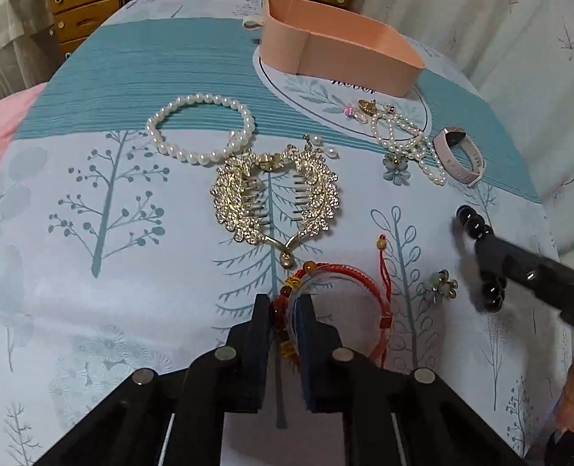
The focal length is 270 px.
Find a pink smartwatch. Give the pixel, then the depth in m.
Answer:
(459,155), 0.238 m

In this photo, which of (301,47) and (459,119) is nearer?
(301,47)

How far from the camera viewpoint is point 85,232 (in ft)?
0.404

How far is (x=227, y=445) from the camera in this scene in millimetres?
98

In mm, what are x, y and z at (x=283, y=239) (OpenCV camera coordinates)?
(-2, 4, 150)

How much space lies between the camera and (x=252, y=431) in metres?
0.104

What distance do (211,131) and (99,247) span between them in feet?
0.346

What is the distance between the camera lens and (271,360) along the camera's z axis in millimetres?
121

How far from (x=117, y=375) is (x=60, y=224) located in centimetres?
9.6

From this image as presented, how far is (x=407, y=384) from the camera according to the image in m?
0.065

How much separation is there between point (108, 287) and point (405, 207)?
19.8 cm

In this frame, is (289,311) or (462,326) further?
(462,326)

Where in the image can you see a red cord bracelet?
(359, 284)

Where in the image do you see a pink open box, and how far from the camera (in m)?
(340,51), 0.198 m

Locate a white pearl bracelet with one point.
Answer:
(198, 129)

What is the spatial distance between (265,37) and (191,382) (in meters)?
0.265

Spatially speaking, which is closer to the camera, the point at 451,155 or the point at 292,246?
the point at 292,246

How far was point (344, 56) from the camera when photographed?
0.204 m

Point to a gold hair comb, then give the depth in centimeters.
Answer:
[275,198], 15.9 centimeters

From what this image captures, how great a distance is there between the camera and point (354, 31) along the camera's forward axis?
10.82 inches

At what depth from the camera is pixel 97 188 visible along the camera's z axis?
0.135 meters

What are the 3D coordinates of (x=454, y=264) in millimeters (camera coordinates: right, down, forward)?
(128, 23, 173)
